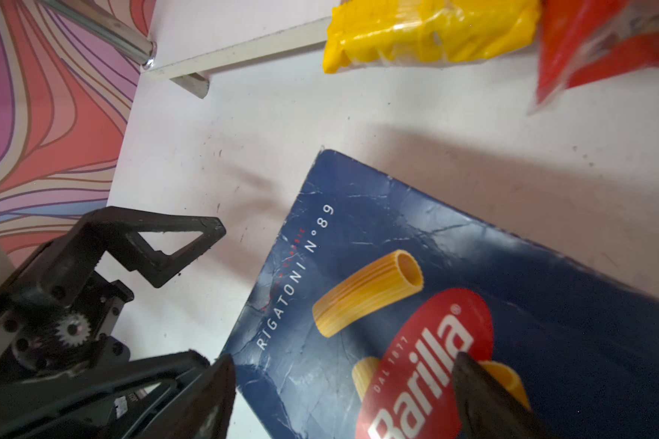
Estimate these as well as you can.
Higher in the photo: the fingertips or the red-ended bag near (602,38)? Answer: The red-ended bag near (602,38) is higher in the photo.
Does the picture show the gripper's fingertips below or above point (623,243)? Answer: In the picture, the gripper's fingertips are below point (623,243).
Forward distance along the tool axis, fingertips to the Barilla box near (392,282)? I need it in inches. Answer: Still 1.1 inches.
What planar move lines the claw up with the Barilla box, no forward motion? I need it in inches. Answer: About 1.0 inches to the right and 0.6 inches up.
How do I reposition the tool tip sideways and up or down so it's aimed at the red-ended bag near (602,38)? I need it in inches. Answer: Correction is 3.3 inches to the right and 4.0 inches up.
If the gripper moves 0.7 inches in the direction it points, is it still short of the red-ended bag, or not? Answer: yes
